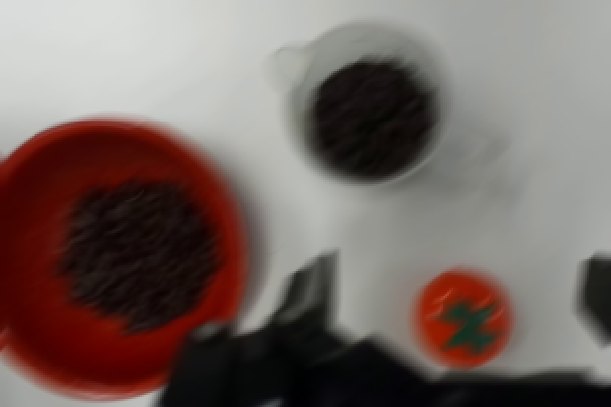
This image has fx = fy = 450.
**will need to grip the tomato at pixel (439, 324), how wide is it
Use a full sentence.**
The width of the tomato at pixel (439, 324) is 5.9 cm.

